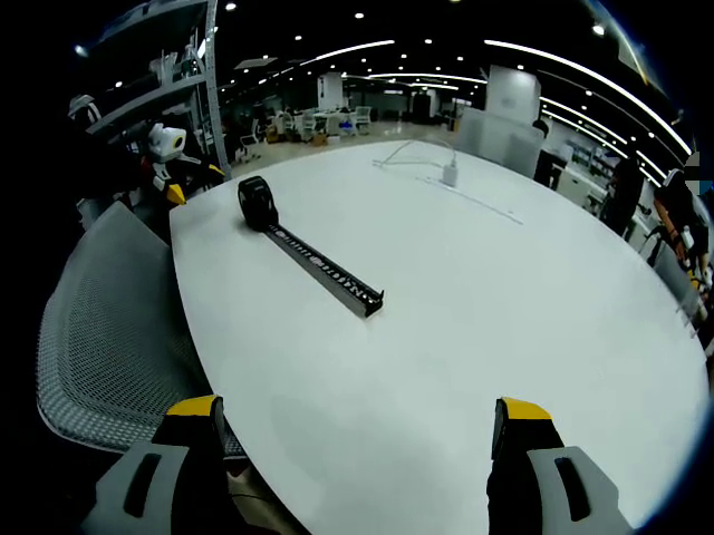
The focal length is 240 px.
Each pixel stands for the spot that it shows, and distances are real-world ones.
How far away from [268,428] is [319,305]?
0.432ft

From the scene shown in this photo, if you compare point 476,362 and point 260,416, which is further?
point 476,362

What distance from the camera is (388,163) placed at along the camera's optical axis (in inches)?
24.51

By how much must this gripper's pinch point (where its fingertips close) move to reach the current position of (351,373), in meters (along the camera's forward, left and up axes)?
(0.061, 0.011, -0.014)

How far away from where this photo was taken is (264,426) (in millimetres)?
148

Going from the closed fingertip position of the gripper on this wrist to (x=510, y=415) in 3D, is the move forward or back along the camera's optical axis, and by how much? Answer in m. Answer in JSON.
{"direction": "back", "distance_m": 0.047}

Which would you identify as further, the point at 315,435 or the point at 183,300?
the point at 183,300

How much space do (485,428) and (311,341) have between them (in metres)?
0.173

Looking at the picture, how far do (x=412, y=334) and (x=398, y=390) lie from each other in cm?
5.8

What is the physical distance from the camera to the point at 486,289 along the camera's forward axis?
0.263 meters

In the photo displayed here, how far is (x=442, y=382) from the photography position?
0.180 meters

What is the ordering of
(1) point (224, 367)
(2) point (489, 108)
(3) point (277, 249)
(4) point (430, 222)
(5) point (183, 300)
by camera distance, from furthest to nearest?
(2) point (489, 108)
(4) point (430, 222)
(3) point (277, 249)
(5) point (183, 300)
(1) point (224, 367)

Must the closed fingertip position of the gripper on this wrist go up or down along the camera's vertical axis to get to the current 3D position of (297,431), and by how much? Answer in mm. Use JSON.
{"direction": "down", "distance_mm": 51}

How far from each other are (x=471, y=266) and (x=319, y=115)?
4308mm

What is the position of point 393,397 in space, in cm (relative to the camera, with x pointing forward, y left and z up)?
(17.2, -2.6, -9.1)

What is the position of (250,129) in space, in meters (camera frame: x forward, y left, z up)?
(3.091, 1.888, 2.633)

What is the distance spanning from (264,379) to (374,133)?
16.189 feet

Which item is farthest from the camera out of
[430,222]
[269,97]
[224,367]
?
[269,97]

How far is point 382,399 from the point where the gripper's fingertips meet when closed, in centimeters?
5.6

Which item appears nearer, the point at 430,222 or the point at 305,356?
the point at 305,356

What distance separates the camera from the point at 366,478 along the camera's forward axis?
12.4cm

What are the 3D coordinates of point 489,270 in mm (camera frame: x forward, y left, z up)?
(290, -176, 18)

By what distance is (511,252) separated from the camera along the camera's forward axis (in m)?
0.325

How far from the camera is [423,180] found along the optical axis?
529 millimetres

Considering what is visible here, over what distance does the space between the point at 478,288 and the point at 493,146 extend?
1.051 m

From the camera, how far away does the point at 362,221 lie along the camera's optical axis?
365 millimetres

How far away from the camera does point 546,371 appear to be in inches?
6.99
